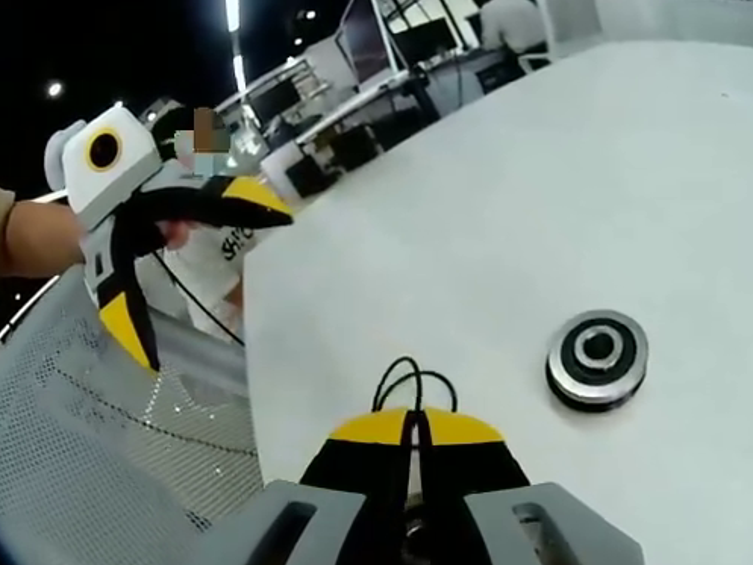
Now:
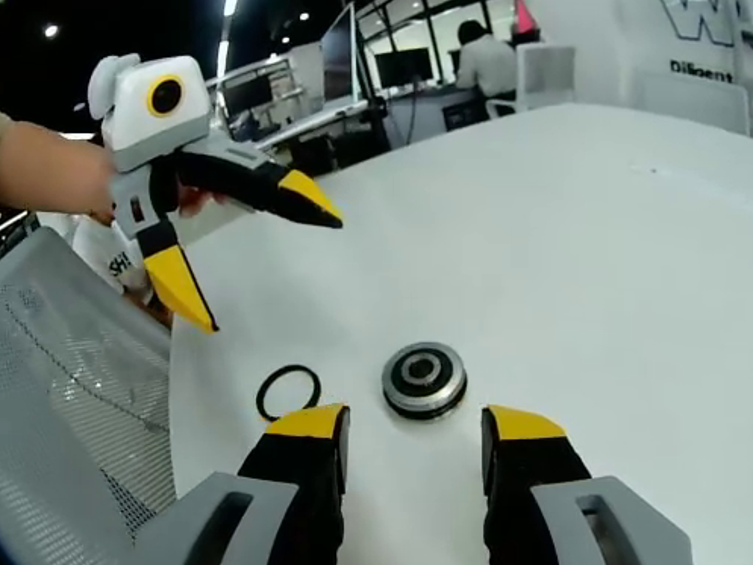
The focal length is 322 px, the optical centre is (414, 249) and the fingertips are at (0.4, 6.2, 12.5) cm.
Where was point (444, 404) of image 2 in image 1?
[626, 393]
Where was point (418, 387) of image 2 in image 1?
[596, 371]
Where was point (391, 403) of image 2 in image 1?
[558, 392]
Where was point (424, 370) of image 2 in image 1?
[603, 349]
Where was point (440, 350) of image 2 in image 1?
[618, 321]
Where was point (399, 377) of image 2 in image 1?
[571, 358]
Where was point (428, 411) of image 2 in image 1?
[605, 402]
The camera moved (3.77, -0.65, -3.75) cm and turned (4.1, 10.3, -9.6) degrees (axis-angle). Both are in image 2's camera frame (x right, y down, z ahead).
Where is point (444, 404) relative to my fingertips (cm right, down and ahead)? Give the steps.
In image 1: (626, 393)
Lens distortion: too large to triangulate
Estimated depth ~ 13.8 cm
Right of the camera ~ 1.4 cm
Down from the camera ~ 7.3 cm
From the fingertips = (right, down, depth) - fingertips = (1.4, 7.3, 13.8) - (0.4, 6.2, 12.5) = (1.0, 1.1, 1.3) cm
Between the fingers? maybe
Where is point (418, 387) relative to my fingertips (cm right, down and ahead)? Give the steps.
In image 1: (596, 371)
Lens distortion: too large to triangulate
Estimated depth ~ 14.3 cm
Right of the camera ~ 0.2 cm
Down from the camera ~ 6.5 cm
From the fingertips = (right, down, depth) - fingertips = (0.2, 6.5, 14.3) - (0.4, 6.2, 12.5) = (-0.2, 0.3, 1.8) cm
Between the fingers? no
